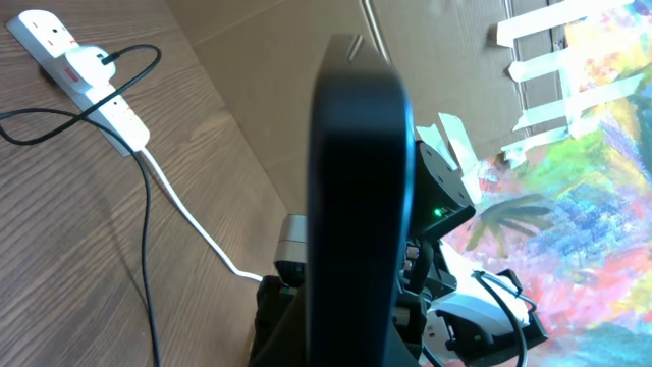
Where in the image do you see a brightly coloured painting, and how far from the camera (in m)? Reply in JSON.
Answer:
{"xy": [597, 213], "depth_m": 1.058}

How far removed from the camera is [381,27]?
805 millimetres

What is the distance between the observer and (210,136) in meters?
0.760

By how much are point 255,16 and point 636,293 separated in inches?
62.81

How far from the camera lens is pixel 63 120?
1.389 feet

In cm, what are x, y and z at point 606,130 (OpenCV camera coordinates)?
(78.6, -15.0, 92.0)

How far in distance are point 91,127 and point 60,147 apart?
0.202 feet

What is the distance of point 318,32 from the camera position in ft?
2.662

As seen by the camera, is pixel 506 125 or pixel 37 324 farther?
pixel 506 125

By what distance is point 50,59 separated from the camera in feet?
1.363

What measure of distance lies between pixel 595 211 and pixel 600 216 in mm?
30

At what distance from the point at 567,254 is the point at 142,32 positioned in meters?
1.413

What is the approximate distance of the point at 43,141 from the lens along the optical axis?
39.0cm

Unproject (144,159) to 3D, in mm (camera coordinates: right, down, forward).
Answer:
(-297, -40, 536)

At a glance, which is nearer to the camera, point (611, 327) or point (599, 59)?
point (599, 59)

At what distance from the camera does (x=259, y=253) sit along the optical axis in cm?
78.5

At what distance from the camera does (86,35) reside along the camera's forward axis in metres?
0.512

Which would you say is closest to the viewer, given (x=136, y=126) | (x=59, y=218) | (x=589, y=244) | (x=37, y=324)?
(x=37, y=324)

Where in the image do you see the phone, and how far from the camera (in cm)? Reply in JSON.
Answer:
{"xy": [356, 204], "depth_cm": 4.7}
